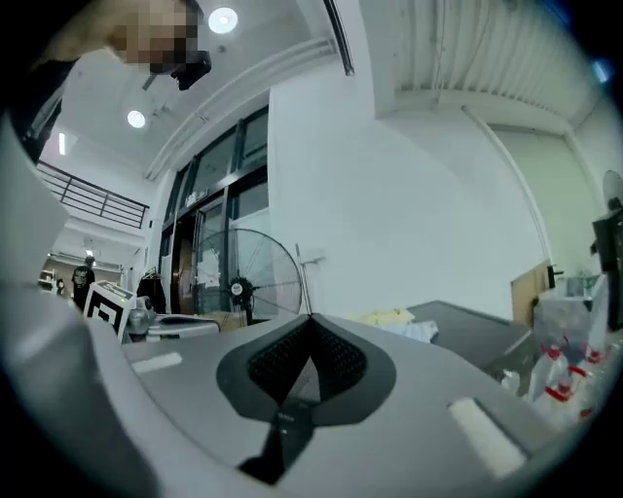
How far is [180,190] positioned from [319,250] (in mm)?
4249

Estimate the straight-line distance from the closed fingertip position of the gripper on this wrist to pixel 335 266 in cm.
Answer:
89.3

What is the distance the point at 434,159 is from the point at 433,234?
0.645 m

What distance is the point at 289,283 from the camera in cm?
94.2

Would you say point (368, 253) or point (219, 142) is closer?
point (368, 253)

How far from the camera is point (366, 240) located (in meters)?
0.943

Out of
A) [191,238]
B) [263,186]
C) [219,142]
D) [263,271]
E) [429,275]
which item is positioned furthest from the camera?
[219,142]

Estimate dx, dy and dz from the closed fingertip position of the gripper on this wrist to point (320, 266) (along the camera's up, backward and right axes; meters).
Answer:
(-0.104, -0.904, 0.074)

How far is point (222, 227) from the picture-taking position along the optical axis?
5.930 ft

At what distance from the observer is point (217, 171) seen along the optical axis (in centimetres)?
244.8

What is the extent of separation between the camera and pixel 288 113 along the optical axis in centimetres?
151.2

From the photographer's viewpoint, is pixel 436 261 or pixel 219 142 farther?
pixel 219 142

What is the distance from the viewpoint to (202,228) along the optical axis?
2.102m

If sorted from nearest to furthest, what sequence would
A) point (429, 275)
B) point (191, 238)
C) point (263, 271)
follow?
point (429, 275)
point (263, 271)
point (191, 238)

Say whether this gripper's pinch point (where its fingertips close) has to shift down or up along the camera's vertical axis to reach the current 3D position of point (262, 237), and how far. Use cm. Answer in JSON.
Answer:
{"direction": "up", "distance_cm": 9.7}

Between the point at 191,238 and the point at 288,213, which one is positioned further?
the point at 191,238

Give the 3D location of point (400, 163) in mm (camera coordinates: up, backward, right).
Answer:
(623, -951, 691)

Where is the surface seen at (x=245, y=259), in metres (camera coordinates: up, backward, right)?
(-0.102, -0.958, -0.448)

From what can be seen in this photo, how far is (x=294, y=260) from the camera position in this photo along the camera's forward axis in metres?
1.046

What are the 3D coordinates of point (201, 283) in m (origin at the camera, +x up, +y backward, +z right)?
(-0.577, -1.832, -1.618)

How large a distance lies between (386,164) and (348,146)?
0.384 m

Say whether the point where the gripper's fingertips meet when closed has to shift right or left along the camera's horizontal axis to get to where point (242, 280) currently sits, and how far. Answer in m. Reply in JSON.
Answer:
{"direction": "left", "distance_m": 0.424}

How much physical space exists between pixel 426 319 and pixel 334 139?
1474 millimetres

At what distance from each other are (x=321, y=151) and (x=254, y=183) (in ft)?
3.979

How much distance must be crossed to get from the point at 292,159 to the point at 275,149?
1.008 ft

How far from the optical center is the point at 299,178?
1219 mm

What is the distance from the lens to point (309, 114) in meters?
1.384
